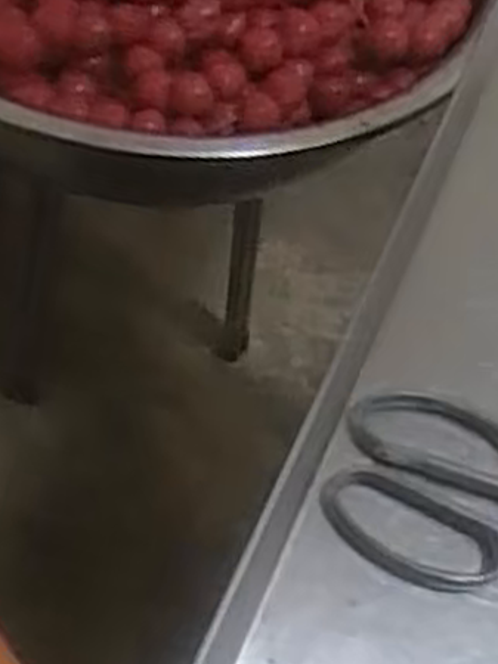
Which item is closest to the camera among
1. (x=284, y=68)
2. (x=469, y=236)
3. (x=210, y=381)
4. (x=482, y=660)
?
(x=482, y=660)

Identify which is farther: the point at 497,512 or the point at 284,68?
the point at 284,68

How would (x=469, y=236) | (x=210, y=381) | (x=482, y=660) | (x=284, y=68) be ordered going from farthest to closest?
(x=210, y=381) → (x=284, y=68) → (x=469, y=236) → (x=482, y=660)

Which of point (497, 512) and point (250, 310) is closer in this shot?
point (497, 512)

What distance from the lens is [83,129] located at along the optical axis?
32.43 inches

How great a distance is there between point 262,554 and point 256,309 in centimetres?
90.5

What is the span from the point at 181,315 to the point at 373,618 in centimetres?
92.3

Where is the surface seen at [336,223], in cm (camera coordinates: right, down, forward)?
(10.8, -13.7, 145.6)

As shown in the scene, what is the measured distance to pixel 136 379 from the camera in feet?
4.822

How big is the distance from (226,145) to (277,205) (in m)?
0.641

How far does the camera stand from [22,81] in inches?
33.13

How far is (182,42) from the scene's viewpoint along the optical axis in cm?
86.5

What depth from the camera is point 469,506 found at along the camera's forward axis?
1.865 ft

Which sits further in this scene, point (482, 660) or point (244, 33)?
point (244, 33)

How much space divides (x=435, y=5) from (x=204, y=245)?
1.683ft

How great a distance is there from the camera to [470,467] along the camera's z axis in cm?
57.6

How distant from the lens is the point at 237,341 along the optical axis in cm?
141.8

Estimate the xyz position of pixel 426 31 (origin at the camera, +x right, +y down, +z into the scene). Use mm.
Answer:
(144, -246, 948)

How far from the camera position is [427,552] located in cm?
55.8

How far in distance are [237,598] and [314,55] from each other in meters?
0.505

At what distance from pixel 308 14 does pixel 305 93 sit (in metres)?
0.062

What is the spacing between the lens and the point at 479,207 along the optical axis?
783 mm

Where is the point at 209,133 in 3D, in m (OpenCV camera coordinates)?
(-0.030, -0.149, 0.863)
